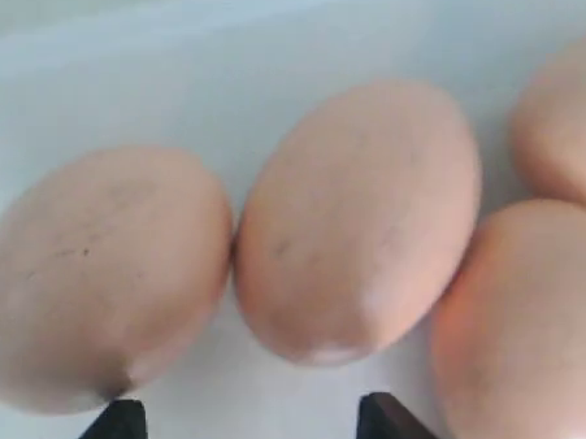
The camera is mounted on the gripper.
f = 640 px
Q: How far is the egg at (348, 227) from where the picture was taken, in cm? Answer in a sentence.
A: The egg at (348, 227) appears at a camera distance of 11.4 centimeters.
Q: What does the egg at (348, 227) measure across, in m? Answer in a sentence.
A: The egg at (348, 227) measures 0.041 meters across.
